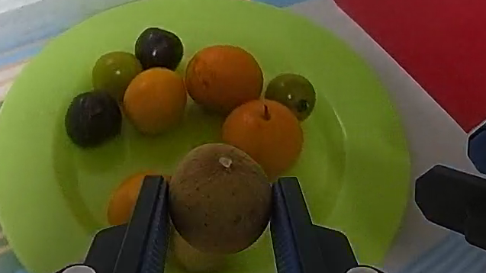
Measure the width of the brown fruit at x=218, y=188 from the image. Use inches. Something like 1.0 inches.
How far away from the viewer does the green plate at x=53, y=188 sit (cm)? Roughly 21.5 centimetres.
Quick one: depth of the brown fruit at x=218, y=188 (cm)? Estimated at 10.6 centimetres.
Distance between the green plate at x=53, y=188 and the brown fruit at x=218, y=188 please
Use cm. The distance is about 14.0 centimetres.
